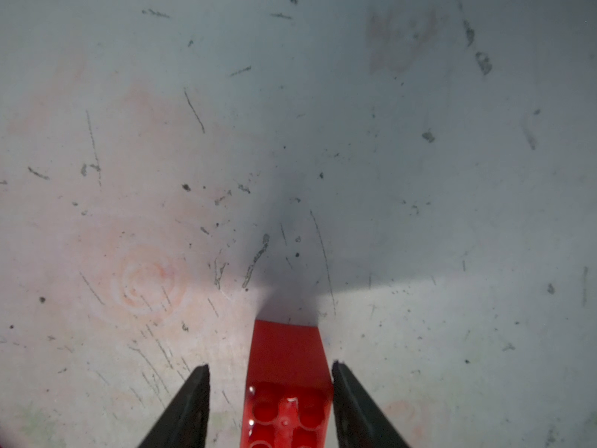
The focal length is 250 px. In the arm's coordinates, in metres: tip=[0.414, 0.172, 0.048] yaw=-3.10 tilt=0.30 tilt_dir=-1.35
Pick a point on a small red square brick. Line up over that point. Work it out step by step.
Small red square brick: pixel (286, 388)
Going straight down, the gripper lands at: (265, 374)
Offset right in the picture ≈ 0.008 m
Offset up in the picture ≈ 0.005 m (as if seen from straight overhead; perspective puts the point's pixel below the landing spot)
Picture right, in the arm's axes = (cos(yaw), sin(yaw)) = (cos(-3.10), sin(-3.10)) = (-0.999, -0.042)
Picture up, in the arm's axes = (-sin(yaw), cos(yaw)) = (0.042, -0.999)
Move = offset right × picture right + offset up × picture up = 0.008 × (-0.999, -0.042) + 0.005 × (0.042, -0.999) = (-0.008, -0.005) m
Target = tip + move = (0.414, 0.172) + (-0.008, -0.005) = (0.406, 0.167) m
Distance to move = √((-0.008)² + (-0.005)²) = 0.009 m
Already lined up (within 0.02 m)? 0.009 < 0.02, so yes
